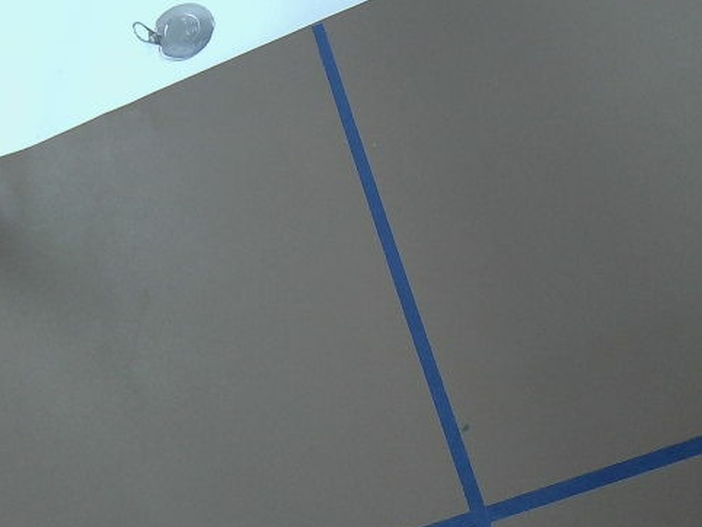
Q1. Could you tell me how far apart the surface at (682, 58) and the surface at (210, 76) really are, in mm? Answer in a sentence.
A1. The real-world distance between the surface at (682, 58) and the surface at (210, 76) is approximately 368 mm.

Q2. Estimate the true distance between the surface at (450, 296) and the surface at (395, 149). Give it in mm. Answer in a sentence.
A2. Between the surface at (450, 296) and the surface at (395, 149), the distance is 123 mm.

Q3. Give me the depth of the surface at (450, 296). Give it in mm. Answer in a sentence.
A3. Measured from the camera, the surface at (450, 296) is 471 mm away.

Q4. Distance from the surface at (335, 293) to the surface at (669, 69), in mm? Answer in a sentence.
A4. The actual distance between the surface at (669, 69) and the surface at (335, 293) is close to 287 mm.

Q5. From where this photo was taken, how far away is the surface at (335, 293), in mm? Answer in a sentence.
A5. The z-distance from the camera to the surface at (335, 293) is 494 mm.

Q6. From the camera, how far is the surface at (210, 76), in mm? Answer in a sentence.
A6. Seen from the camera, the surface at (210, 76) lies at a depth of 577 mm.

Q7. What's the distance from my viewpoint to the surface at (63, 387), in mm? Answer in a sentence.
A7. The depth of the surface at (63, 387) is 533 mm.

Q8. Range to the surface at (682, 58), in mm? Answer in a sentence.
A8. Along the camera's viewing axis, the surface at (682, 58) is 473 mm out.

